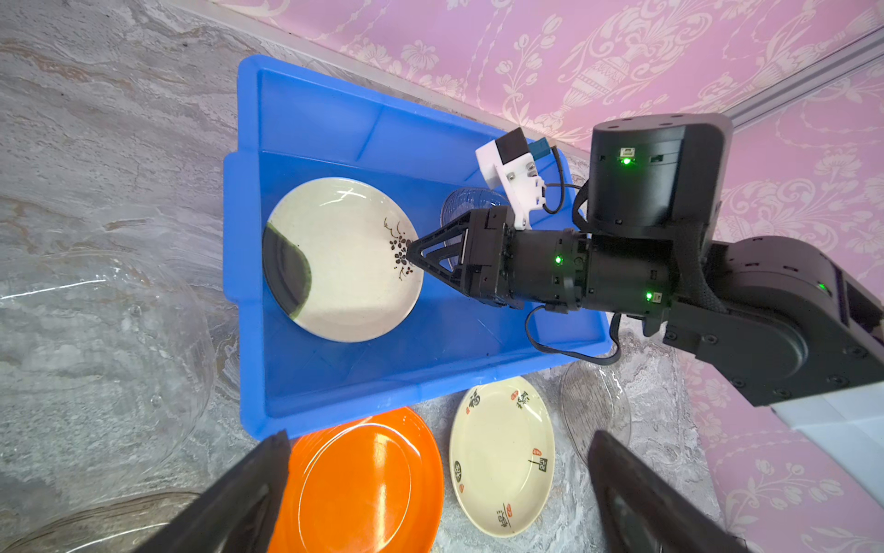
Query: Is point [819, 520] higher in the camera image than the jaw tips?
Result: No.
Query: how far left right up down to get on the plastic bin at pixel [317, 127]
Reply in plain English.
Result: Needs 107 mm left and 70 mm up to point at the plastic bin.
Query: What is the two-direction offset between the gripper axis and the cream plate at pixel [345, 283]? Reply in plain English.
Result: The alignment correction needed for the cream plate at pixel [345, 283] in the end effector's frame is 88 mm left and 58 mm down.
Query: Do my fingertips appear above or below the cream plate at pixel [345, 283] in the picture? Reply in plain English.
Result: The fingertips appear below the cream plate at pixel [345, 283] in the picture.
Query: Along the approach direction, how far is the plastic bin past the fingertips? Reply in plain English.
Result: 250 mm forward.
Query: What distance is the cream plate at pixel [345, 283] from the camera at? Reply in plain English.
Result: I'd say 305 mm.
